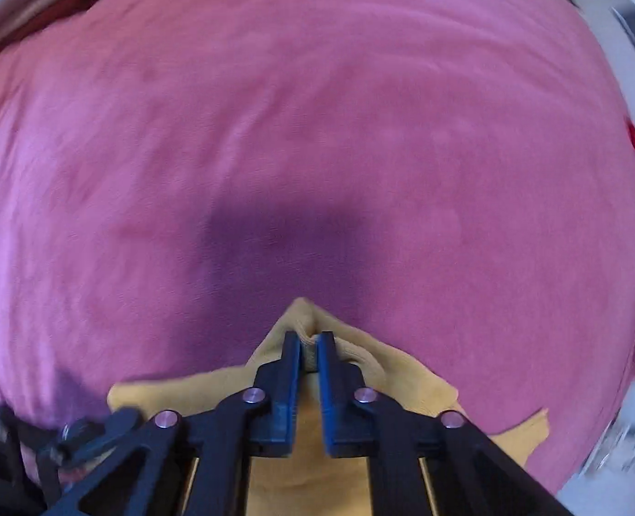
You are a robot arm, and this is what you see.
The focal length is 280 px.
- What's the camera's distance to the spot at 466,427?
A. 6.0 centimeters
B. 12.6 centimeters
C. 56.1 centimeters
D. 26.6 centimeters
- A
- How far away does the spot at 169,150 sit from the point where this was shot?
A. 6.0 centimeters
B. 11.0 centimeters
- B
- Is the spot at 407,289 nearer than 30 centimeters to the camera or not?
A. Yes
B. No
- A
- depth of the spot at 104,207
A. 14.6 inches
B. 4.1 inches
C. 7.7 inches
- B
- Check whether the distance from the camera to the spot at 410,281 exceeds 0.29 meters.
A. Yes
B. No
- B
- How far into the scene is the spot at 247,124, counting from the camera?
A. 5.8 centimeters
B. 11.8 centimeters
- B
